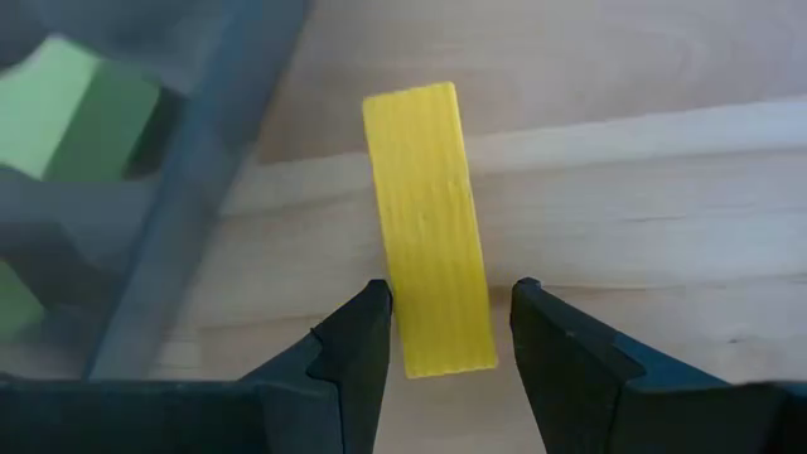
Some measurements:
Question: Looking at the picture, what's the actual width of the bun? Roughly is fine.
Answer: There isn't a bun in this view.

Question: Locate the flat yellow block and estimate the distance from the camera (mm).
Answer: [428, 227], 103mm

